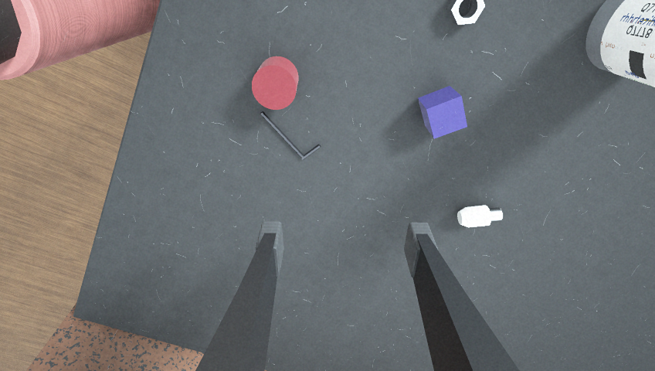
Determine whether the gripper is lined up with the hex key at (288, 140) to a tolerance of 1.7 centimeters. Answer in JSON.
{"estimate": false}
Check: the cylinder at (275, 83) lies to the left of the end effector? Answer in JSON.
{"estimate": true}
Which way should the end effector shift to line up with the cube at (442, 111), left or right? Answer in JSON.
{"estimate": "right"}
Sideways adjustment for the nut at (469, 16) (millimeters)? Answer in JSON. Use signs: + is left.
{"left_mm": -87}
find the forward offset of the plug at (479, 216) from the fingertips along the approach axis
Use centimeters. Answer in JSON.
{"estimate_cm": 10.6}
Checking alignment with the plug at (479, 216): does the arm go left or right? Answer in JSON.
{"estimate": "right"}
